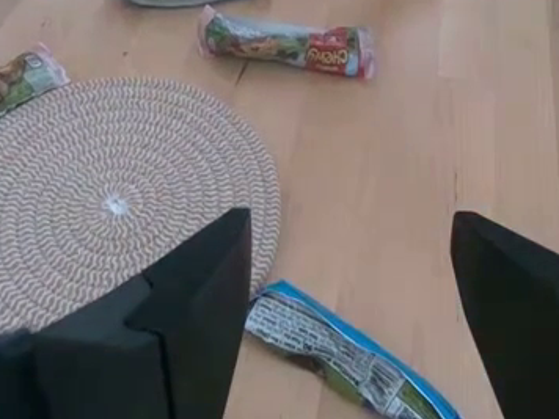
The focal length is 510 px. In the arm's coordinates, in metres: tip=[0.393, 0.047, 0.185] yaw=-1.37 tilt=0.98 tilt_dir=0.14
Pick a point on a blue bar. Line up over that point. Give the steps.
Blue bar: pixel (343, 361)
Spot straight below the gripper: (287, 405)
Error right in the image ≈ 0.027 m
Error up in the image ≈ 0.018 m
Image right, in the arm's axes = (cos(yaw), sin(yaw)) = (cos(-1.37), sin(-1.37)) = (0.199, -0.980)
Image up, in the arm's axes = (-sin(yaw), cos(yaw)) = (0.980, 0.199)
Move = error right × image right + error up × image up = 0.027 × (0.199, -0.980) + 0.018 × (0.980, 0.199) = (0.023, -0.023) m
Target = tip + move = (0.393, 0.047) + (0.023, -0.023) = (0.416, 0.024) m
Length of the move = √(0.023² + (-0.023)²) = 0.033 m
Lined up before the move (within 0.02 m)? 0.033 ≥ 0.02, so no
